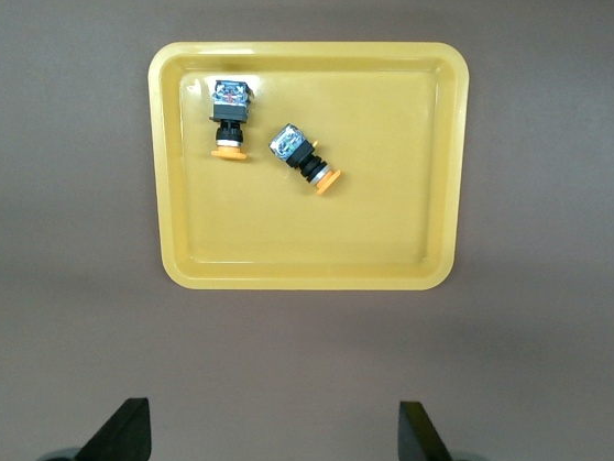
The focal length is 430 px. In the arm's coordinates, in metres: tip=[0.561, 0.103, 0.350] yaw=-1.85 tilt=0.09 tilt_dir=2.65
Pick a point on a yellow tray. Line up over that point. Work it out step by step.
Yellow tray: at (304, 232)
Spot straight below the gripper: (300, 244)
Gap right in the image ≈ 0.005 m
Gap up in the image ≈ 0.015 m
Image right, in the arm's axes = (cos(yaw), sin(yaw)) = (cos(-1.85), sin(-1.85)) = (-0.276, -0.961)
Image up, in the arm's axes = (-sin(yaw), cos(yaw)) = (0.961, -0.276)
Move = gap right × image right + gap up × image up = 0.005 × (-0.276, -0.961) + 0.015 × (0.961, -0.276) = (0.013, -0.009) m
New position = tip + move = (0.561, 0.103) + (0.013, -0.009) = (0.574, 0.094) m
Length of the move = √(0.013² + (-0.009)²) = 0.016 m
Lined up before the move (within 0.02 m)? 0.016 < 0.02, so yes
